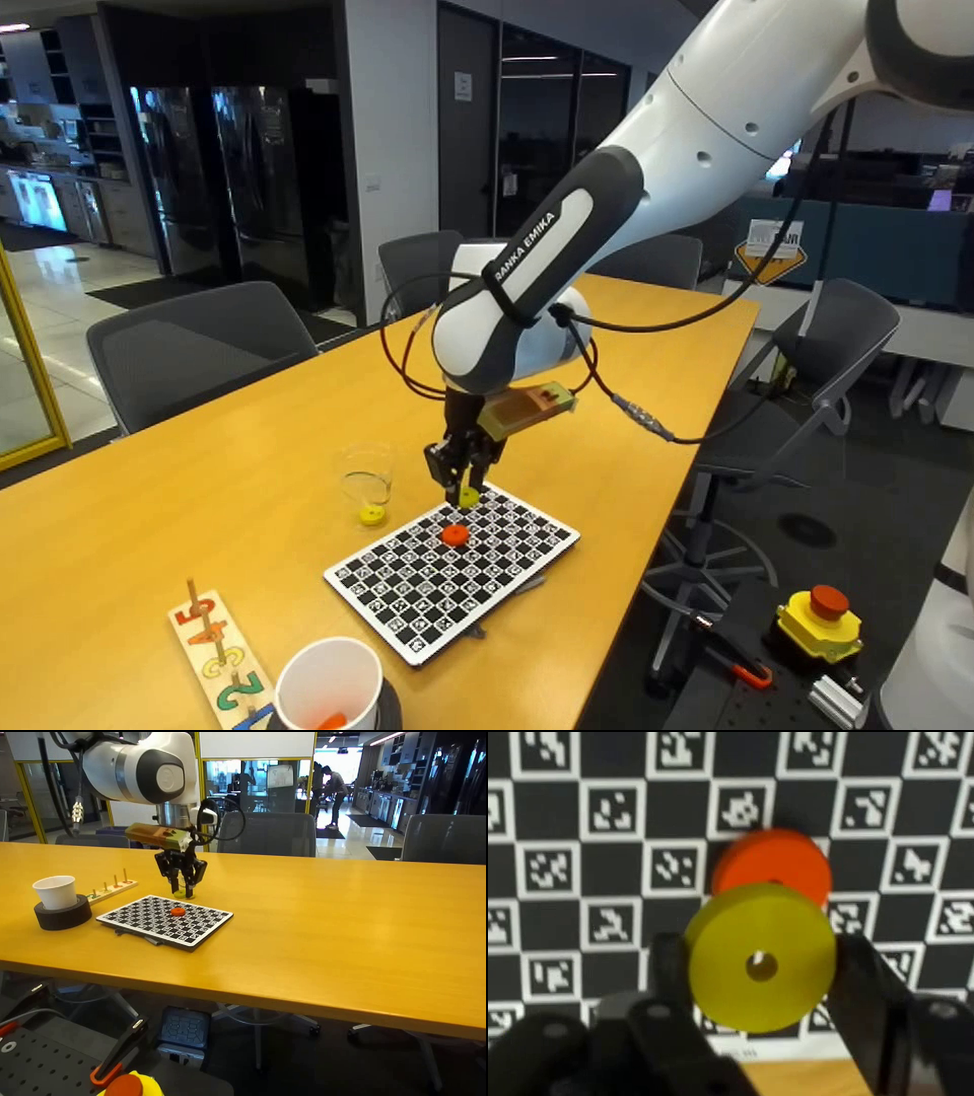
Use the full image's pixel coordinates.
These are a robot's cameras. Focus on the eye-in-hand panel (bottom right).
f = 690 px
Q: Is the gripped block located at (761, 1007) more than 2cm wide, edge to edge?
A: Yes
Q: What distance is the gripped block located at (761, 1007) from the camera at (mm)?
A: 162mm
